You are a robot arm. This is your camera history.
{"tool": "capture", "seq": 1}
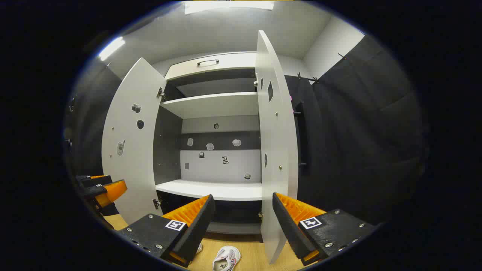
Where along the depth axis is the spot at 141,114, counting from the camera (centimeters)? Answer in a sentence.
Its depth is about 34.7 cm.

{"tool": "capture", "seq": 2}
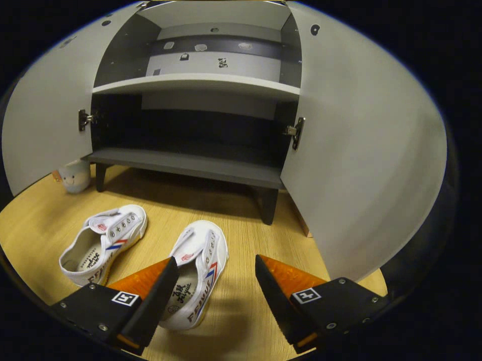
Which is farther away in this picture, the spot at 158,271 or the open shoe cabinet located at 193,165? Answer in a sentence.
The open shoe cabinet located at 193,165, it's more distant.

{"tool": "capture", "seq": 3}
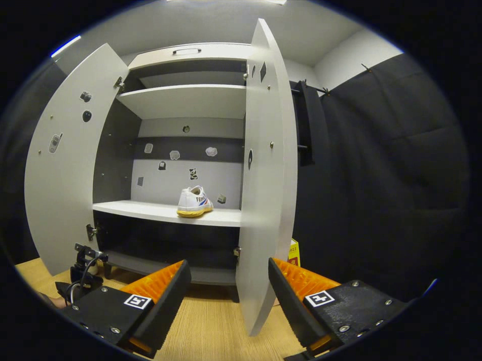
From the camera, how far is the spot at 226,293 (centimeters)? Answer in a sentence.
I'd say 43.1 cm.

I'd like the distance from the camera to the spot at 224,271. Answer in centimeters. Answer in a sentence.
Its depth is about 42.6 cm.

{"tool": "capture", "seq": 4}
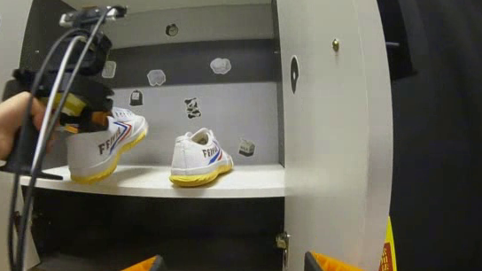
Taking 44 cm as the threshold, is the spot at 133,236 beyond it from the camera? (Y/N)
Y.

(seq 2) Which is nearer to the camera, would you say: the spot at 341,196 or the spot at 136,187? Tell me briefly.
The spot at 341,196, by the look of it.

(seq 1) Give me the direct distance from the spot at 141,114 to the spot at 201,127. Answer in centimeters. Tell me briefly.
Just about 42.2 cm.

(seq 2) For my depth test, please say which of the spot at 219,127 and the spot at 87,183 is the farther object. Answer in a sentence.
The spot at 219,127 sits farther back.

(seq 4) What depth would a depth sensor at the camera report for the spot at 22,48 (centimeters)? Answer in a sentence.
I'd estimate 39.3 cm.

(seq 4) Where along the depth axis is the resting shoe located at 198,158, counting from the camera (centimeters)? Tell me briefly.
Roughly 40.5 cm.

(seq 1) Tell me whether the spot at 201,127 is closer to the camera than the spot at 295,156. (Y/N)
N.

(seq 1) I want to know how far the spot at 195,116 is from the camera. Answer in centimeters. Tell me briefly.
Roughly 71.7 cm from the viewpoint.

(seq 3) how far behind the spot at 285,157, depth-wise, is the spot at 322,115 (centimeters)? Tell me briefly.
74.7 cm behind.

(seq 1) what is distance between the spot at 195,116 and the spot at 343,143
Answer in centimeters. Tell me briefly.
Estimated: 104.6 cm.

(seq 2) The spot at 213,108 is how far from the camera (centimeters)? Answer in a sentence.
The spot at 213,108 sits about 48.0 cm away.

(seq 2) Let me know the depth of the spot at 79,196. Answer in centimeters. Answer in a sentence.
I'd estimate 26.4 cm.

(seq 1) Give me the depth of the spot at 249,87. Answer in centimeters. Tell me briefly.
66.1 cm or so.

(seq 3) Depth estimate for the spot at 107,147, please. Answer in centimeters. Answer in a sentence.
I'd say 41.6 cm.

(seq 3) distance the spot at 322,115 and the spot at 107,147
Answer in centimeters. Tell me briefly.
Best guess: 117.8 cm.

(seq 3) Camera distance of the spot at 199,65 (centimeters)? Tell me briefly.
45.2 cm.

